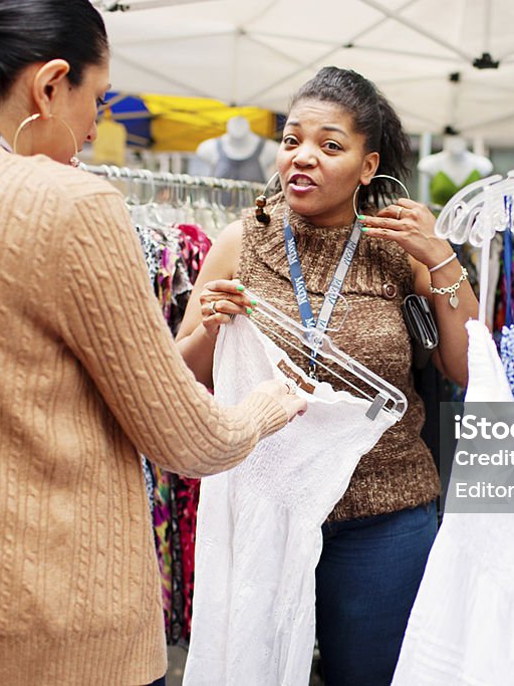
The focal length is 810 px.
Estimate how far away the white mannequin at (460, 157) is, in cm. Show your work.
Edges: (444, 137), (489, 174)
Physical size ≈ 28.8 cm
Size in the image = √((489 − 444)² + (174 − 137)²) = 58 px
Depth = focal length × physical size / size in the image = 810 × 28.8 / 58 = 402.2 cm
